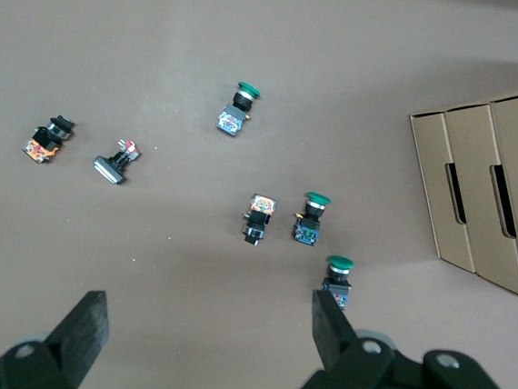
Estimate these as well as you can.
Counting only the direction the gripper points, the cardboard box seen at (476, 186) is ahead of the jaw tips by twenty-eight centimetres.
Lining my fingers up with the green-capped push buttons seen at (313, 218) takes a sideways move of fourteen centimetres right.
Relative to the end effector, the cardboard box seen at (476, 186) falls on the right.
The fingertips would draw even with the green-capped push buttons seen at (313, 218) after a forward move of thirty-eight centimetres.
